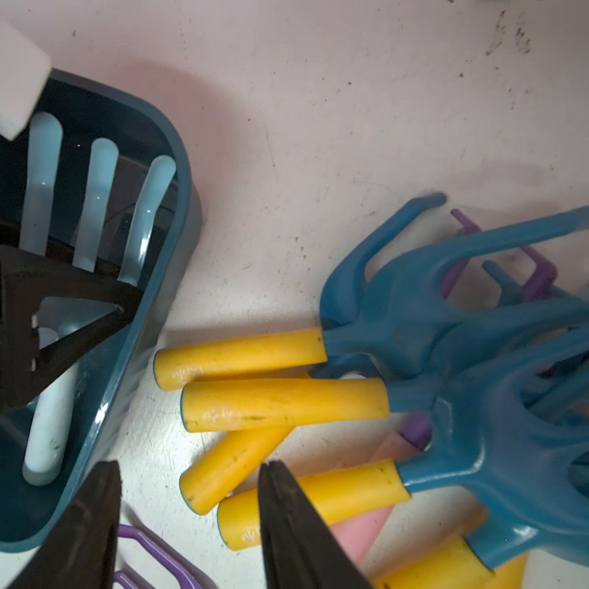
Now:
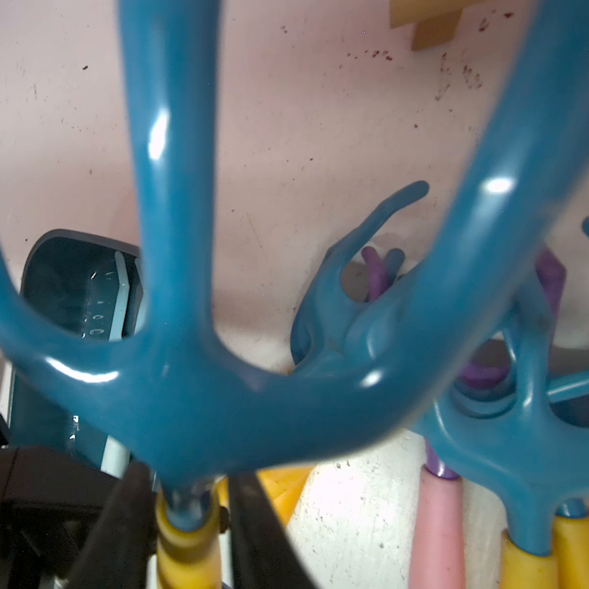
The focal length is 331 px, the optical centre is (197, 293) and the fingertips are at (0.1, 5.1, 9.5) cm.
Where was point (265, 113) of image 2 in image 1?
[309, 21]
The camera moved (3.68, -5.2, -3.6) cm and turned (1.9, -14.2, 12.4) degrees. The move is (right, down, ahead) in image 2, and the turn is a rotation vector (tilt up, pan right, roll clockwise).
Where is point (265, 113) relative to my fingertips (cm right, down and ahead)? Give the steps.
In image 1: (309, 21)
Lens distortion: small
Corrected for the turn = (309, 21) rotated by (-1.9, 14.2, -12.4) degrees = (337, -14)
Shift in y = -14 - 113 = -127 px
Pixels from centre = -14 - 293 = -307 px
Depth = (focal length × move down - pixels from centre × move ahead) / shift = (331 × (-5.2) - (-307) × (-3.6)) / (-127) = (-1721.2 - 1105.2) / (-127) = -2826.4 / (-127) = 22.3 cm
Right of the camera ≈ 4.6 cm
Down from the camera ≈ -11.3 cm
Offset = (right, down, depth) - fingertips = (4.6, -11.3, 22.3) - (0.1, 5.1, 9.5) = (4.5, -16.4, 12.8) cm
Between the fingers? no
